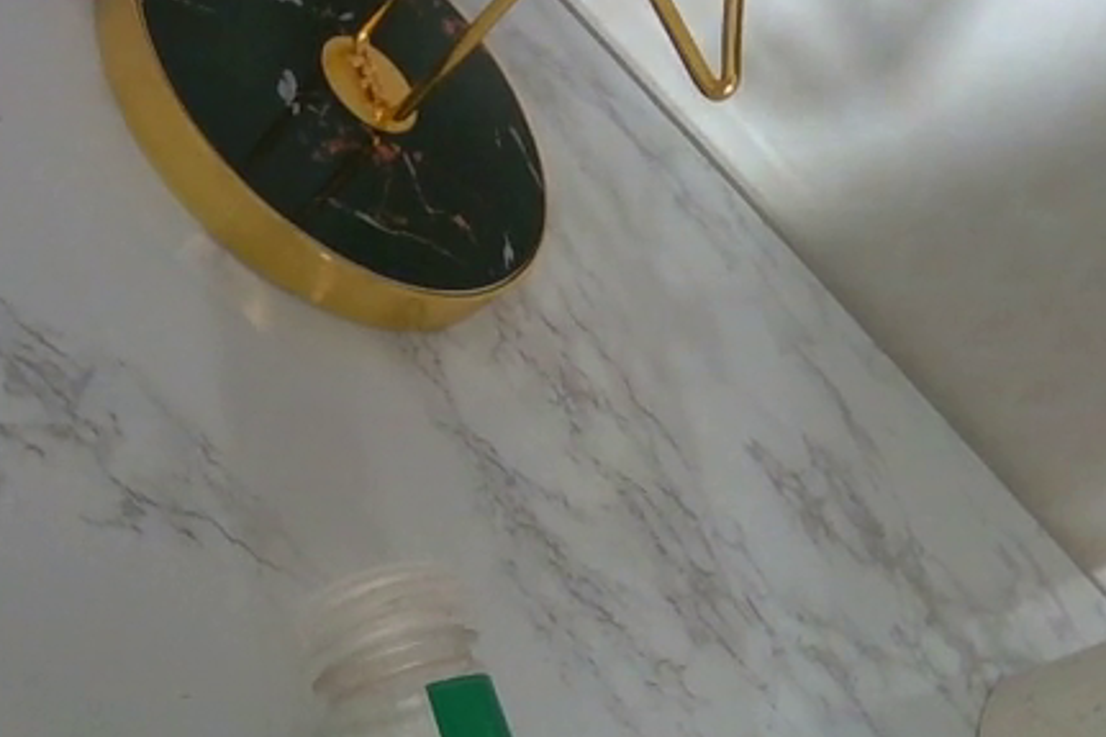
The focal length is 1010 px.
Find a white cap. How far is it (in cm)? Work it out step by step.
Location: (388, 625)
Edge pixels: (309, 653), (463, 594)
Size in the image = √((463 - 309)² + (653 - 594)²) = 165 px
True size ≈ 3.7 cm
Depth = focal length · true size / size in the image = 1010 · 3.7 / 165 = 22.6 cm
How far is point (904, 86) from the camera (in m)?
0.49
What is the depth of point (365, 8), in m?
0.33
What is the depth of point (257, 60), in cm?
28.7
